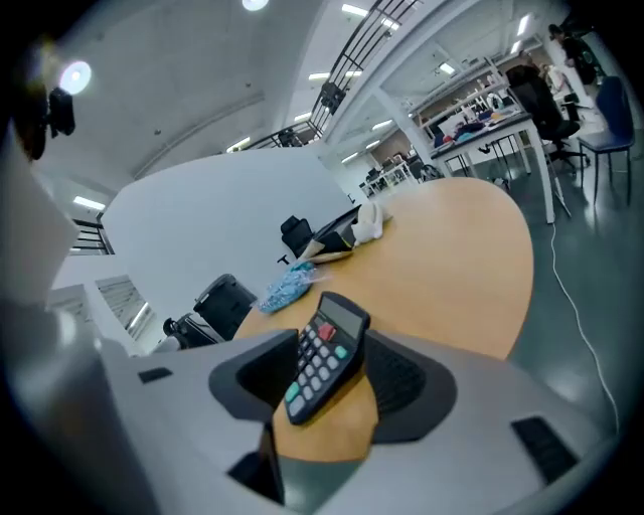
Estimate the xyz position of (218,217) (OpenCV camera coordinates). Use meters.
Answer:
(-1.561, -0.571, 1.933)

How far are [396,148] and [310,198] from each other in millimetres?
5204

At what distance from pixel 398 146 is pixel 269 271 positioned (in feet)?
21.286

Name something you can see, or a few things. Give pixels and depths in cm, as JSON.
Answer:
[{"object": "calculator", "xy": [324, 356], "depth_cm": 15.9}]

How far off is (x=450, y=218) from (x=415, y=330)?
0.788 feet

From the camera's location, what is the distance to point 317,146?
3952 millimetres

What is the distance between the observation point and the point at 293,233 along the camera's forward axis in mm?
2305

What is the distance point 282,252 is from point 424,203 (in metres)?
2.160

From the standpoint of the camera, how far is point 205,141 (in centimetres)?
332.2

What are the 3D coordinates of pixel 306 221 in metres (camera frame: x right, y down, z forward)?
(-0.287, -0.535, 2.286)

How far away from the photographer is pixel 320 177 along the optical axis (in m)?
2.569

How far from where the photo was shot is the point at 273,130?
4655mm

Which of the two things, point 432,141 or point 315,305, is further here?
point 432,141

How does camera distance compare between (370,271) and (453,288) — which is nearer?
(453,288)

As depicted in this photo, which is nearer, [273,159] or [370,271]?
[370,271]

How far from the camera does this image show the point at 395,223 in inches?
16.31

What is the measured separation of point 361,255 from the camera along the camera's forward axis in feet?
1.269

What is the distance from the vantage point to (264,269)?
7.229ft
